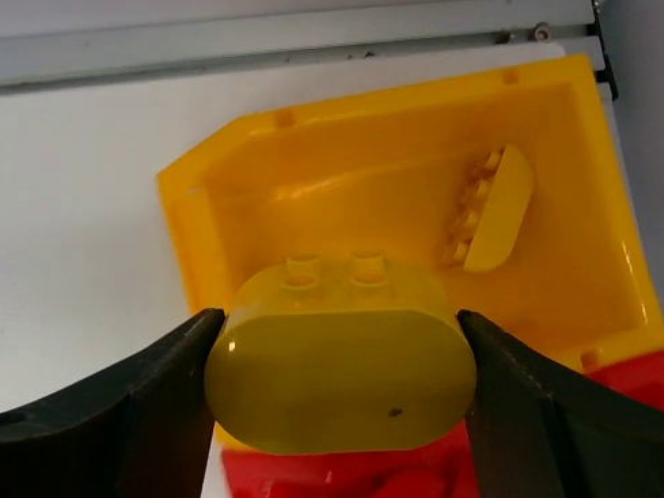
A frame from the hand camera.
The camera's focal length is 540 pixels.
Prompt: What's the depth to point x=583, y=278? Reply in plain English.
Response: Along the camera's viewing axis, point x=583, y=278 is 0.226 m out.

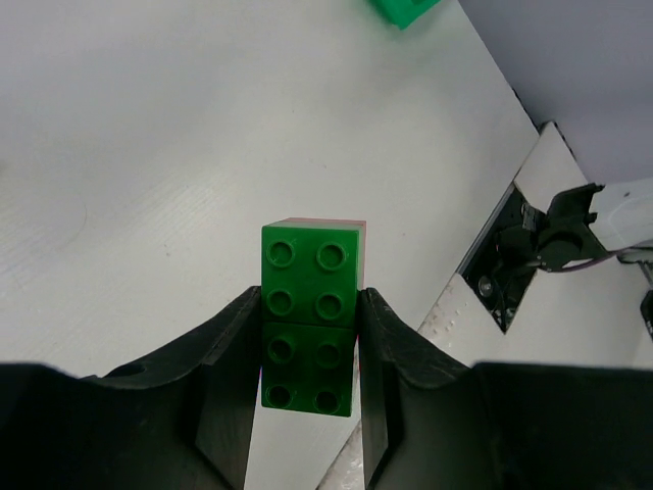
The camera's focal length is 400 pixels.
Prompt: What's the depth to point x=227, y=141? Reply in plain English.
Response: Along the camera's viewing axis, point x=227, y=141 is 0.389 m out.

